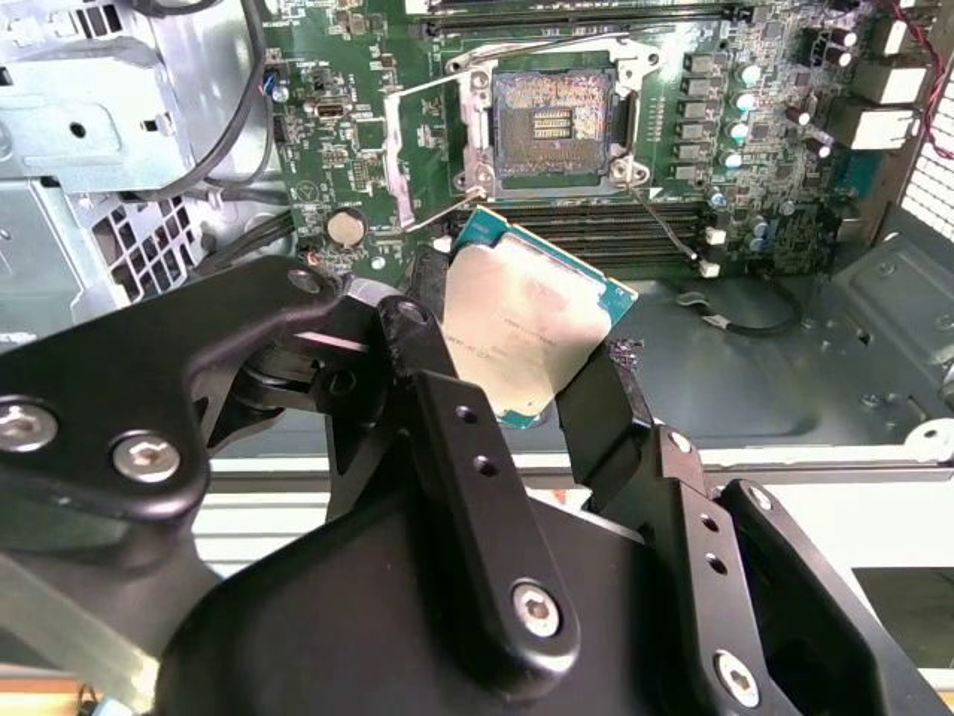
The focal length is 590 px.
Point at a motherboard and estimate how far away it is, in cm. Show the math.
Position in the image: (747, 120)
Edges: (276, 141), (907, 141)
Size in the image = 907 − 276 = 631 px
True size ≈ 30.1 cm
Distance = focal length × true size / size in the image = 590 × 30.1 / 631 = 28.1 cm
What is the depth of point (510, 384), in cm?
15.3
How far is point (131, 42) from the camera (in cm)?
22.9
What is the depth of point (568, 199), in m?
0.319
